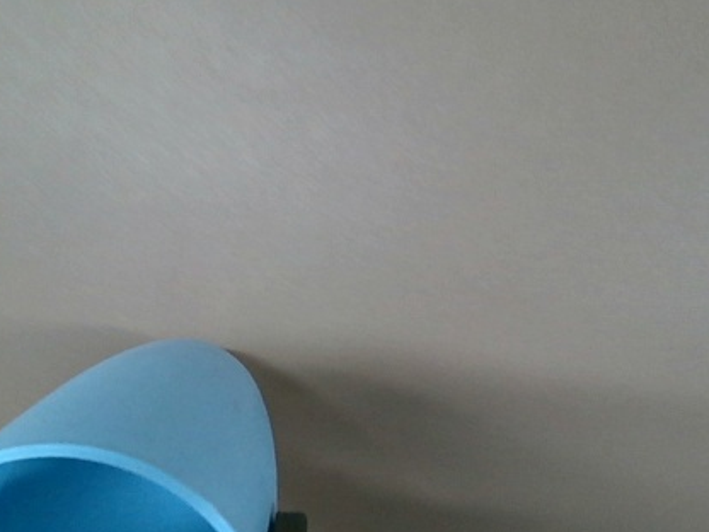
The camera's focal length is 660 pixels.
Quick one: depth of the spot at pixel [144, 212]?
[a] 0.053 m [b] 0.089 m [c] 0.245 m [d] 0.147 m
=> c
What depth would a depth sensor at the camera report for the spot at pixel [130, 41]?
[a] 0.242 m [b] 0.162 m
=> a
Please report the distance between the lens and the spot at pixel [368, 459].
[a] 0.258 m [b] 0.386 m
=> a
depth of the spot at pixel [51, 142]
[a] 0.867 m [b] 0.241 m [c] 0.457 m [d] 0.127 m
=> b
